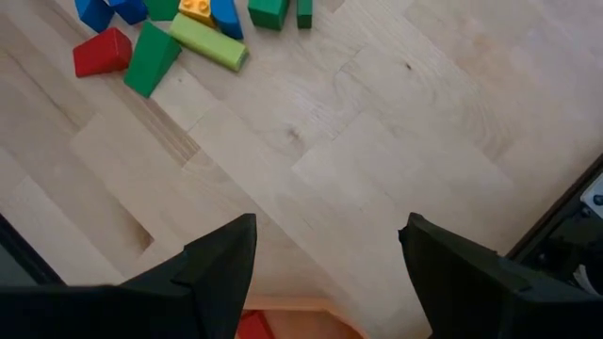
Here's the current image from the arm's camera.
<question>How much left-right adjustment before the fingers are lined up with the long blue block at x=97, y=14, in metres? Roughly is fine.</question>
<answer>0.21 metres left</answer>
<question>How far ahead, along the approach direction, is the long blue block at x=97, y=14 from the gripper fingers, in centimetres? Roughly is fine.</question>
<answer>23 centimetres</answer>
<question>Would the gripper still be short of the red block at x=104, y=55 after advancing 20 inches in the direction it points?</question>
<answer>No</answer>
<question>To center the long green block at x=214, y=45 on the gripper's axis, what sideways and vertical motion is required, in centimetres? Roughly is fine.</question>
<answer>10 centimetres left; 7 centimetres up</answer>
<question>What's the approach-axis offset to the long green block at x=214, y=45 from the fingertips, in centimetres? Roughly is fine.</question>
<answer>22 centimetres</answer>
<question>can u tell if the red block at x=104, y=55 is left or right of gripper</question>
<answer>Left</answer>
